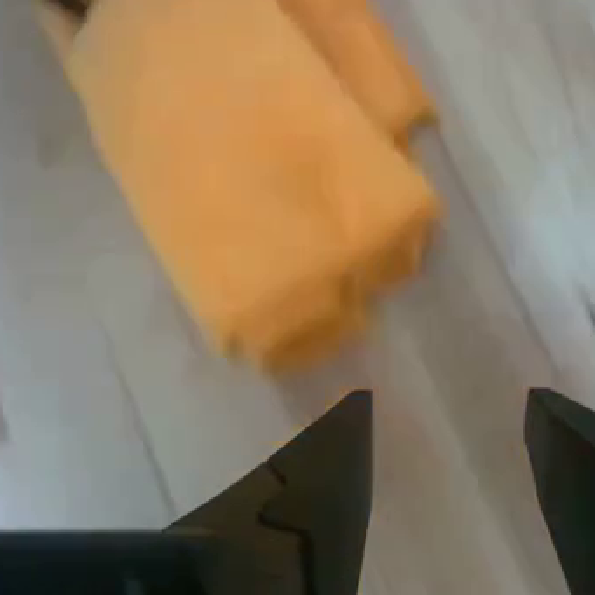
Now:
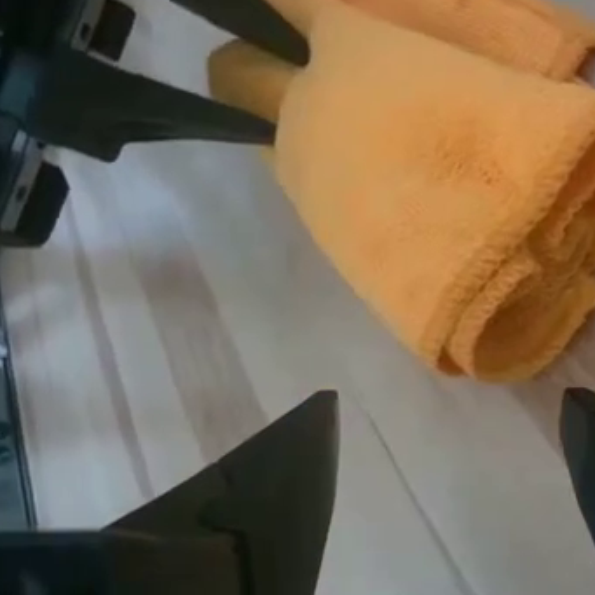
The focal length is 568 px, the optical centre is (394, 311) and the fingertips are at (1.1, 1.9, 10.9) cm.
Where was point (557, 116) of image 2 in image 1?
[392, 192]
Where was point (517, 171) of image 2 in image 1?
[350, 218]
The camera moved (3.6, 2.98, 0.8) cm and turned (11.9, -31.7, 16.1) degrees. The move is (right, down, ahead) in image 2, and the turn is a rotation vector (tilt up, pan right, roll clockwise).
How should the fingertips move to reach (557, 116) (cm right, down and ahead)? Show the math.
Match in image 1: (392, 192)
Lens distortion: small
Without the rotation = (392, 192) rotated by (-11.9, 31.7, -16.1) degrees = (711, 261)
Disparity in x = 711 - 557 = 154 px
Pixels from centre = 711 - 394 = 317 px
Depth = (focal length * move right - pixels from centre * move ahead) / disparity = (568 * 3.6 - 317 * 0.8) / 154 = (2044.8 - 253.6) / 154 = 1791.2 / 154 = 11.6 cm
Right of the camera = (x - centre x) * depth / focal length = (557 - 394) * 11.6 / 568 = 3.3 cm
Down from the camera = (y - centre y) * depth / focal length = (116 - 311) * 11.6 / 568 = -4.0 cm
From the fingertips = (right, down, depth) - fingertips = (3.3, -4.0, 11.6) - (1.1, 1.9, 10.9) = (2.2, -5.9, 0.7) cm
Would the fingertips close on that exact spot? no
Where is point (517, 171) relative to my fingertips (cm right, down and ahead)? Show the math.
Match in image 1: (350, 218)
Lens distortion: small
Without the rotation = (350, 218) rotated by (-11.9, 31.7, -16.1) degrees = (671, 304)
Disparity in x = 671 - 517 = 154 px
Pixels from centre = 671 - 394 = 277 px
Depth = (focal length * move right - pixels from centre * move ahead) / disparity = (568 * 3.6 - 277 * 0.8) / 154 = (2044.8 - 221.6) / 154 = 1823.2 / 154 = 11.8 cm
Right of the camera = (x - centre x) * depth / focal length = (517 - 394) * 11.8 / 568 = 2.6 cm
Down from the camera = (y - centre y) * depth / focal length = (171 - 311) * 11.8 / 568 = -2.9 cm
From the fingertips = (right, down, depth) - fingertips = (2.6, -2.9, 11.8) - (1.1, 1.9, 10.9) = (1.5, -4.8, 0.9) cm
Would the fingertips close on that exact spot? no
